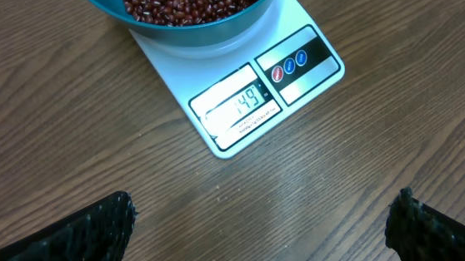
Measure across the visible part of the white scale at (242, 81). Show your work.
True size ≈ 14.9 cm
Edges: (176, 98), (304, 11)
Size in the image = √((304 − 176)² + (98 − 11)²) = 155 px
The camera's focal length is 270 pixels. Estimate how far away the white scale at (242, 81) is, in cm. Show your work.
Distance = focal length × true size ÷ size in the image = 270 × 14.9 ÷ 155 = 26.0 cm
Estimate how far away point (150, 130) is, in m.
0.252
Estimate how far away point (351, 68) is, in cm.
28.2
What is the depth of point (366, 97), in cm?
27.6
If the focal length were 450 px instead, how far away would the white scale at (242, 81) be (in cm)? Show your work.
Distance = focal length × true size ÷ size in the image = 450 × 14.9 ÷ 155 = 43.3 cm
